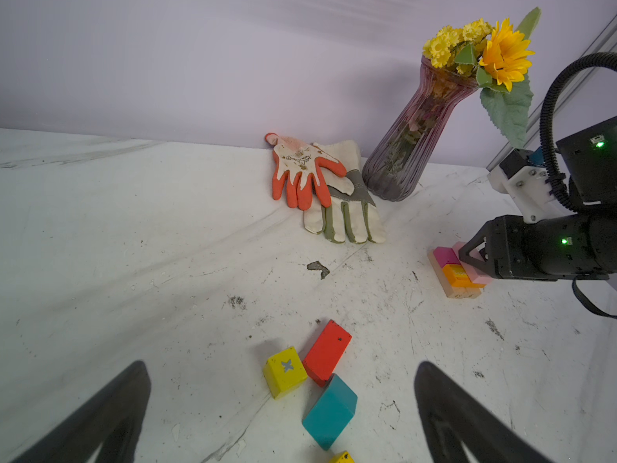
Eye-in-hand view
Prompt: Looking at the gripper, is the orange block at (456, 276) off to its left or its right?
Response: Right.

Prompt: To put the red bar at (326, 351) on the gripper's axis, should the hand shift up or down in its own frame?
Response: Down.

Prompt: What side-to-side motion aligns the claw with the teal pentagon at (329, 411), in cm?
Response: Right by 4.2 cm.

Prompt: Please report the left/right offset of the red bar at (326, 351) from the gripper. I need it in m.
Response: Right by 0.046 m.

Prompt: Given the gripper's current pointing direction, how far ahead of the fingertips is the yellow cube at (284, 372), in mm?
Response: 100 mm.

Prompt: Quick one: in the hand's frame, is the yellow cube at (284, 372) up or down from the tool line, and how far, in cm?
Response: Down by 13.3 cm.

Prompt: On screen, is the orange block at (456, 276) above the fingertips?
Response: Yes.

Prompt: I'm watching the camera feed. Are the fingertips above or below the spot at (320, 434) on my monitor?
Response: Above.

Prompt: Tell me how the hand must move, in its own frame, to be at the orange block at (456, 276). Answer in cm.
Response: Right by 25.0 cm, down by 14.1 cm, forward by 24.5 cm.

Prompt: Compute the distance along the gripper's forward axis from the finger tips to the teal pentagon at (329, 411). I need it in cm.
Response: 8.2 cm.

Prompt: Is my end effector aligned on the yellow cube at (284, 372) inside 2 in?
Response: No.

